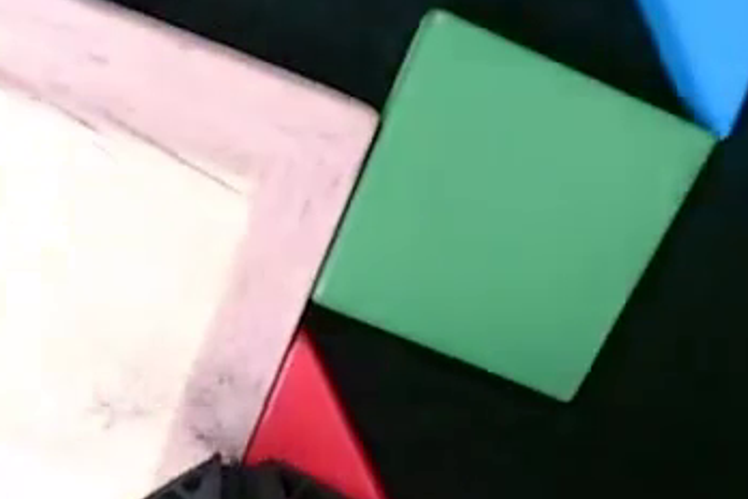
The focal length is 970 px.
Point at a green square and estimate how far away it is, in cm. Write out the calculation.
Position in the image: (523, 188)
Edge pixels: (446, 353), (573, 71)
Size in the image = sqrt((573 - 446)^2 + (353 - 71)^2) = 309 px
True size ≈ 3.5 cm
Depth = focal length * true size / size in the image = 970 * 3.5 / 309 = 11.0 cm
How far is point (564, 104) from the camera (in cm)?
10.9
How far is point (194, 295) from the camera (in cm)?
12.2
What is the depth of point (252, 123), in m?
0.109
